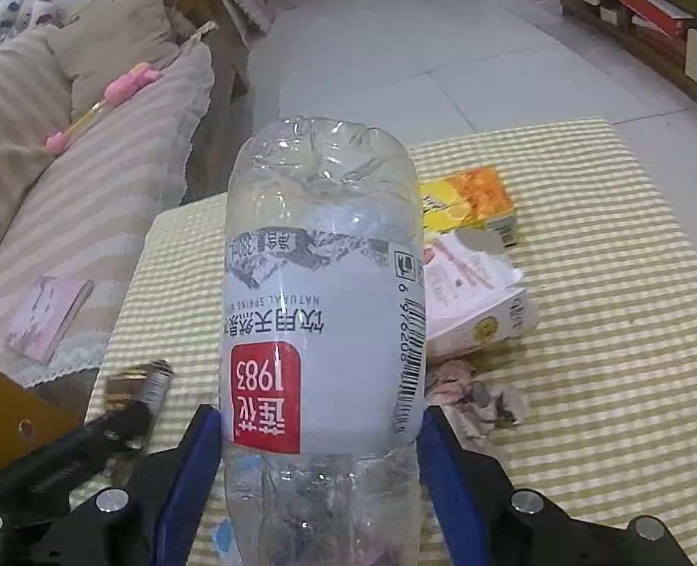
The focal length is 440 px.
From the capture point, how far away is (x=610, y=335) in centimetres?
25.9

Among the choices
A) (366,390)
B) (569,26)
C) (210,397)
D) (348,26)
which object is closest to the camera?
(366,390)

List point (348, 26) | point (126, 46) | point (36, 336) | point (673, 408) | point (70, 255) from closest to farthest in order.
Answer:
point (673, 408), point (36, 336), point (70, 255), point (126, 46), point (348, 26)

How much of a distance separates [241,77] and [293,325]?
2.04 meters

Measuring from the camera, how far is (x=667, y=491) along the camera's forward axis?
18.5cm

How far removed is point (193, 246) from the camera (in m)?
0.45

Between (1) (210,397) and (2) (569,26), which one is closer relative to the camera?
(1) (210,397)

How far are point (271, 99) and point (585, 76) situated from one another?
4.081 feet

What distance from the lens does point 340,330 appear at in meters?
0.10

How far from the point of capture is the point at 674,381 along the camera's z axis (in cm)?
22.3

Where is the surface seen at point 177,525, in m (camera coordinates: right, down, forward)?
(-0.032, 0.046, 0.070)

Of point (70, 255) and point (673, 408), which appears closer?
point (673, 408)

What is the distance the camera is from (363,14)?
218.7 cm

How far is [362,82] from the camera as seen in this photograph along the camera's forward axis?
1.58 m

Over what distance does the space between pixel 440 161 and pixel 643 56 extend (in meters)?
1.44

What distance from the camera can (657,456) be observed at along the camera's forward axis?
0.658 ft

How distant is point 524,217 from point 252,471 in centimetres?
31.5

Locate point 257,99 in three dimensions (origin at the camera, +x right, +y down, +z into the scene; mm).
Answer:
(-387, -808, 1787)

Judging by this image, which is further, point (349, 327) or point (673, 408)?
point (673, 408)

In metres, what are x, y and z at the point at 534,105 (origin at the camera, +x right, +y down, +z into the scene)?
(0.578, -0.549, 1.194)

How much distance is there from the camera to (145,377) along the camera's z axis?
0.25 metres

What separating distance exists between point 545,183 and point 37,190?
4.089ft

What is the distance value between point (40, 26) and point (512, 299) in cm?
198.5
